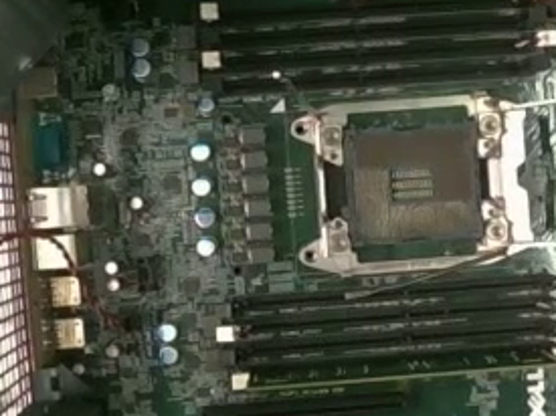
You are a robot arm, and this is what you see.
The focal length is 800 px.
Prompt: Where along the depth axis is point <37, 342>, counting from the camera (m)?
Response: 0.320m.

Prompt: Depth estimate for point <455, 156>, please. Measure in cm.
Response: 35.1cm.

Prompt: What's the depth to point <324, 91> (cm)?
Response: 35.1cm.

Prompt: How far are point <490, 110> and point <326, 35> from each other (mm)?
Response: 79mm.

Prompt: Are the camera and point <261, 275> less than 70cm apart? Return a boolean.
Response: True

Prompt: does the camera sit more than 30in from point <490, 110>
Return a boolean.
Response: False

